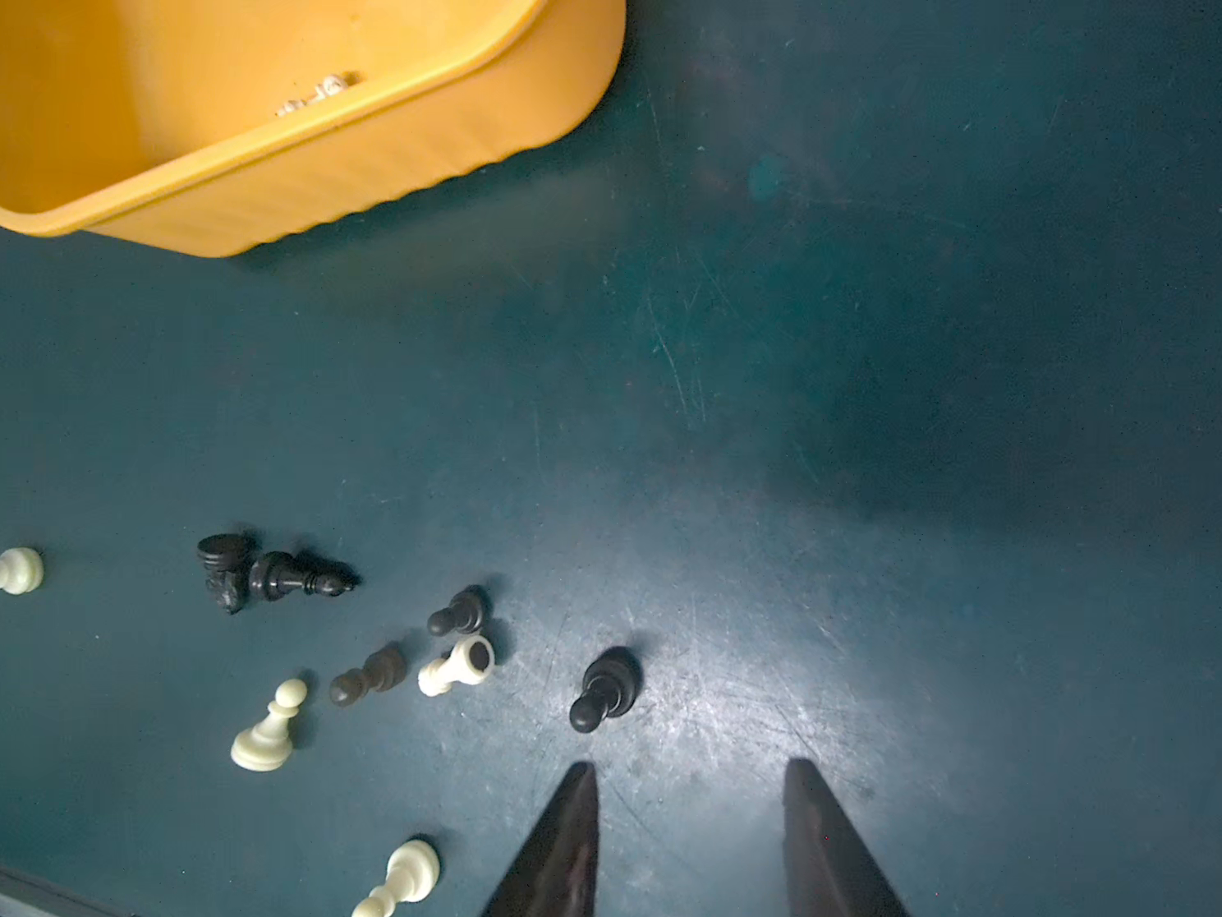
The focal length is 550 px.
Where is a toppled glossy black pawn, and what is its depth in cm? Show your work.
Pixel: (463, 618)
Endpoints: (438, 636), (486, 596)
Apparent span = sqrt((486 - 438)^2 + (636 - 596)^2) = 62 px
True span: about 2.3 cm
Distance from the camera = focal length * true span / apparent span = 550 * 2.3 / 62 = 20.4 cm
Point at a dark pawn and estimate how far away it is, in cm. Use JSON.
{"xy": [611, 683], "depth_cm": 20.6}
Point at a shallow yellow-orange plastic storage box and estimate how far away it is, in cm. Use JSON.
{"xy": [102, 108], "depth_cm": 22.7}
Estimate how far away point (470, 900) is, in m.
0.234
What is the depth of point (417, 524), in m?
0.236
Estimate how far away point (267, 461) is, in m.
0.253
